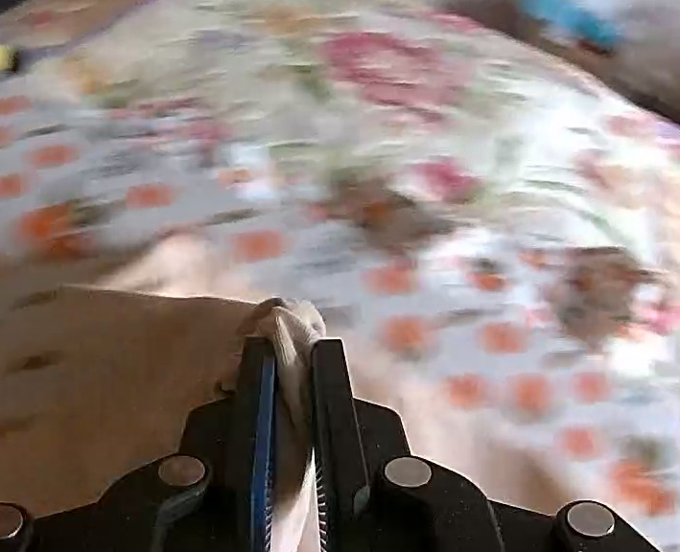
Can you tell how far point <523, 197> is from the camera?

83.7 cm

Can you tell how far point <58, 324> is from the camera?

22.2 cm

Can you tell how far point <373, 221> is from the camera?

66.6 cm

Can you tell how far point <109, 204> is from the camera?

28.7 cm

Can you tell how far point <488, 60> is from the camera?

110.1 cm

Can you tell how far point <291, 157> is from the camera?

77.1 cm

